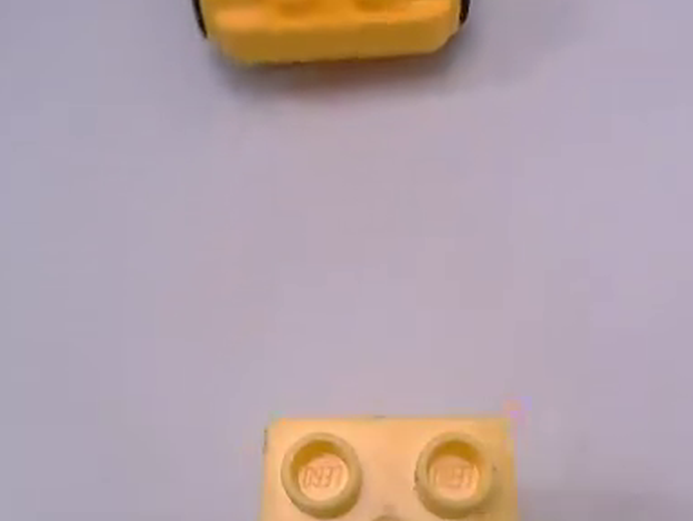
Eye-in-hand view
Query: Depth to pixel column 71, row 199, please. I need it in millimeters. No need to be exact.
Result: 155 millimetres
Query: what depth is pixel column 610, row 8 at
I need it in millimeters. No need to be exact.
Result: 174 millimetres
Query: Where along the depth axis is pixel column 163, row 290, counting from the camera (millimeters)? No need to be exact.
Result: 142 millimetres
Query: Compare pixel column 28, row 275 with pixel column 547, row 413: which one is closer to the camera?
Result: pixel column 547, row 413
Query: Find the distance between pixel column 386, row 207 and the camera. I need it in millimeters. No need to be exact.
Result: 148 millimetres
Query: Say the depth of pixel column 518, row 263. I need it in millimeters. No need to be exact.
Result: 138 millimetres
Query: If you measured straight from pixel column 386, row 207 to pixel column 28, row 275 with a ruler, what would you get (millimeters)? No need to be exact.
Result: 74 millimetres
